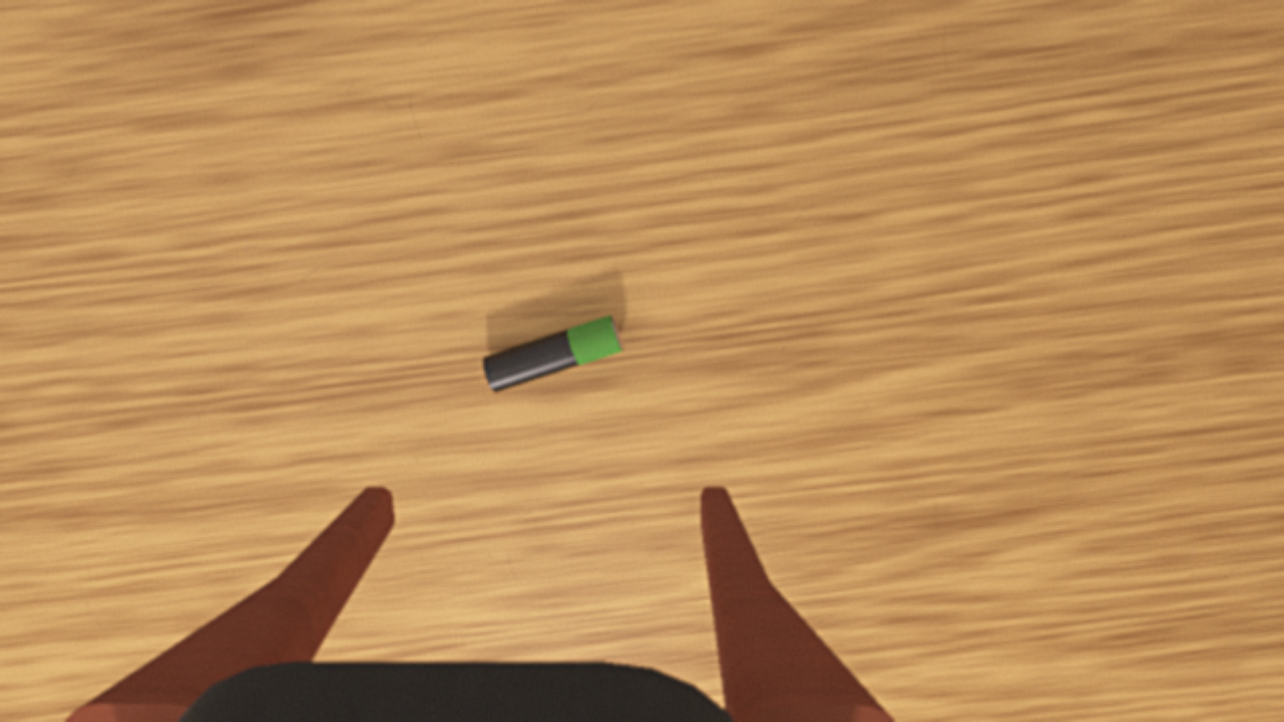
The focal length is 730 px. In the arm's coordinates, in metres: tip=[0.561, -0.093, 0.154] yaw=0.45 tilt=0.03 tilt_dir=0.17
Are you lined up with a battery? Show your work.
Battery: pixel (552, 353)
Going straight down, the gripper lands at: (581, 318)
Error right in the picture ~ -0.010 m
Error up in the picture ~ -0.009 m
Picture right, in the arm's axes = (cos(yaw), sin(yaw)) = (cos(0.45), sin(0.45)) = (0.900, 0.435)
Picture up, in the arm's axes = (-sin(yaw), cos(yaw)) = (-0.435, 0.900)
Move = error right * picture right + error up * picture up = -0.010 * (0.900, 0.435) + (-0.009) * (-0.435, 0.900) = (-0.005, -0.012) m
Goal = tip + move = (0.561, -0.093) + (-0.005, -0.012) = (0.556, -0.105) m
Distance to move = sqrt((-0.005)**2 + (-0.012)**2) = 0.013 m
Lined up (within 0.02 m)? 0.013 < 0.02, so yes
